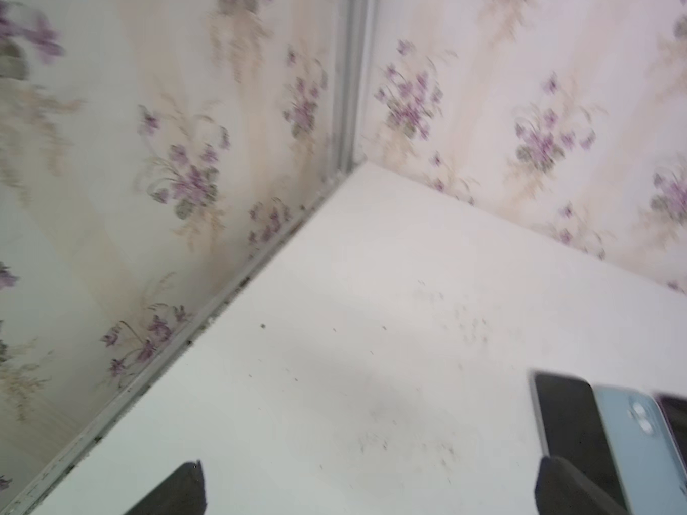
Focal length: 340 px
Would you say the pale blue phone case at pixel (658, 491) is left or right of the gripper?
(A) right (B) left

A

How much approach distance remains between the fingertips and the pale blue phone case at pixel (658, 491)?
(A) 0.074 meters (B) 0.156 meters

B

